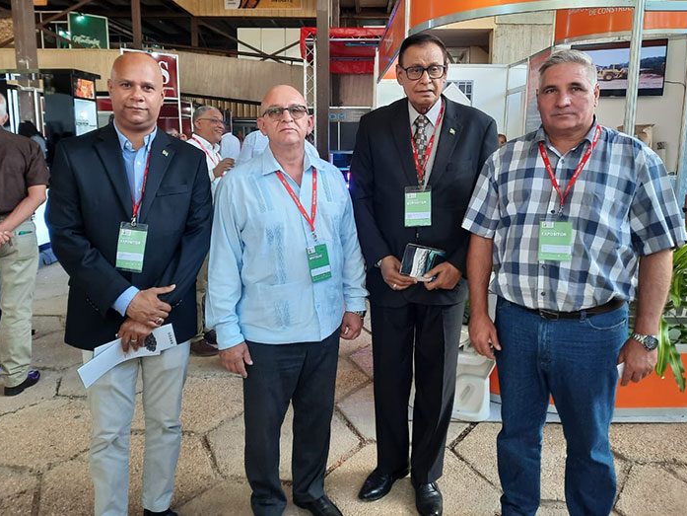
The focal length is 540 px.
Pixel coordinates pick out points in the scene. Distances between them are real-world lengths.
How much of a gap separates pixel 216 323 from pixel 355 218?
0.66 m

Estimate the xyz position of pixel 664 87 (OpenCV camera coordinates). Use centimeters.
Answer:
(344, -183, 572)

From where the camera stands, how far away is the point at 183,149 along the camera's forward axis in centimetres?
192

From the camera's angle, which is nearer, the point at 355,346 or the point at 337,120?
the point at 355,346

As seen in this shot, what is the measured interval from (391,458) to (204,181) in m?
1.37

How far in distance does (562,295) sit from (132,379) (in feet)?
4.90

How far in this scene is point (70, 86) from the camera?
8.10m

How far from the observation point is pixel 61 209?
1738mm

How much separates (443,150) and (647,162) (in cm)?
68

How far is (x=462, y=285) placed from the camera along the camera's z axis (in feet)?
6.85

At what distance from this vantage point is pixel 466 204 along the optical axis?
2.01 metres

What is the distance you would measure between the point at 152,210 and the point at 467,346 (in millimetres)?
1816

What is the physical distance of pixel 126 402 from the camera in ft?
6.29

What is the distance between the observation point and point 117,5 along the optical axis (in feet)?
47.8

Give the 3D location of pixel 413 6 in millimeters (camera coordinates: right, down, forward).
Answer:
(441, -1583, 3387)

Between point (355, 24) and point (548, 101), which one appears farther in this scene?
point (355, 24)

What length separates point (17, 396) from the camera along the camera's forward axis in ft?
10.9

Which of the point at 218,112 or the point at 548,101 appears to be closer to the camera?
the point at 548,101

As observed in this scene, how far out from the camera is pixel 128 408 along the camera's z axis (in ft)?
6.32

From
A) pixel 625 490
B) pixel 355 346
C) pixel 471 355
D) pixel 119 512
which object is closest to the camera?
pixel 119 512

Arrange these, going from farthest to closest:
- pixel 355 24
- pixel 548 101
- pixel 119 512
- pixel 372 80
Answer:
pixel 355 24, pixel 372 80, pixel 119 512, pixel 548 101

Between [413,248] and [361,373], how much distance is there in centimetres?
188

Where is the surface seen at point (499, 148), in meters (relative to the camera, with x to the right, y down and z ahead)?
(0.55, -0.39, 1.91)
